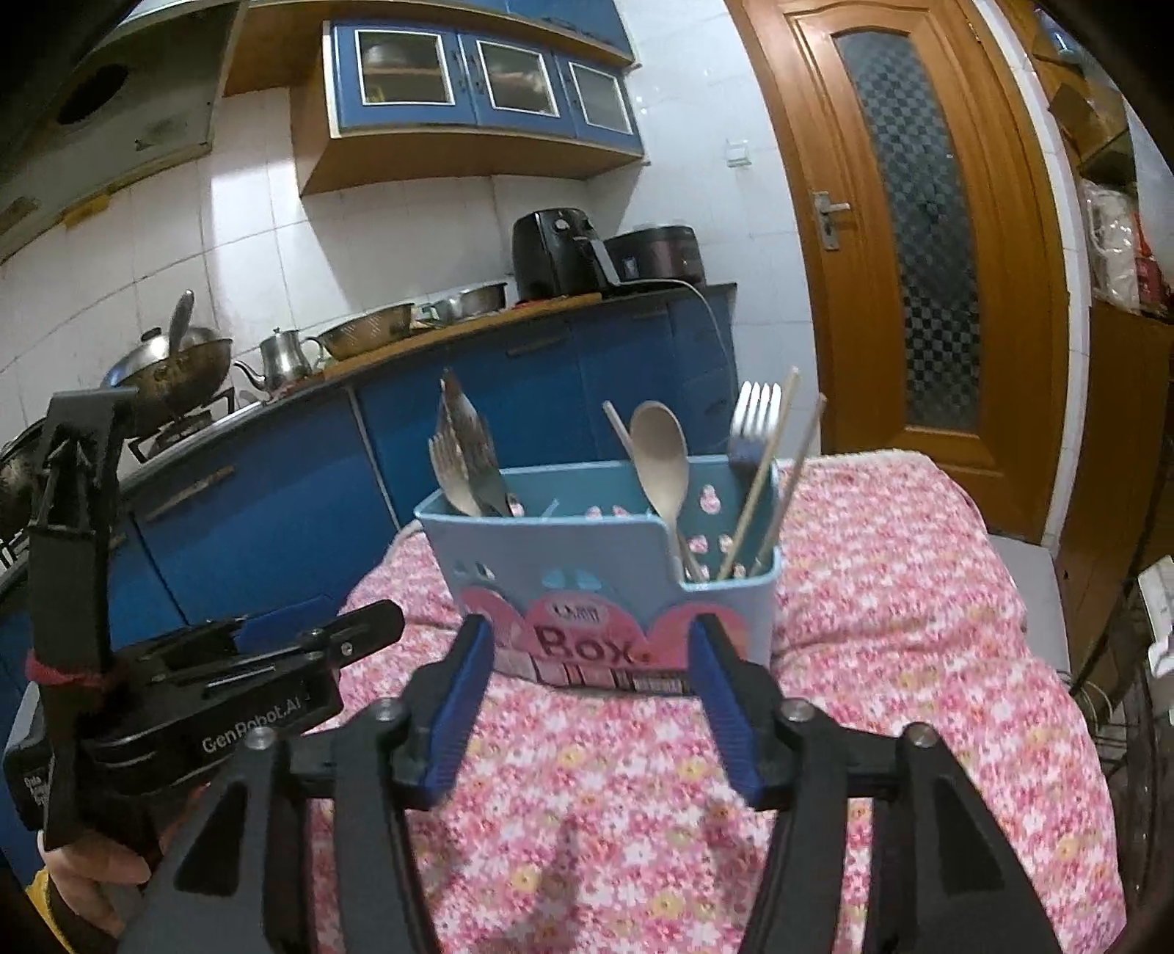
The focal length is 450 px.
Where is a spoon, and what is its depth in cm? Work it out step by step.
Position in the image: (658, 442)
Endpoints: (638, 479), (688, 472)
Size in pixels = √((688 − 638)² + (479 − 472)²) = 50 px
Physical size ≈ 2.6 cm
Distance = focal length × physical size / size in pixels = 450 × 2.6 / 50 = 23.4 cm
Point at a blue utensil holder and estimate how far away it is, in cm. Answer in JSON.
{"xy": [580, 588], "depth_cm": 21.2}
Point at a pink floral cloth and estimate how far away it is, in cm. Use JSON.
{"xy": [593, 823], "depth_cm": 16.8}
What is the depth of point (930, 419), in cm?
106.2
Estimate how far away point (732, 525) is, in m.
0.236
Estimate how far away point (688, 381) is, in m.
1.224
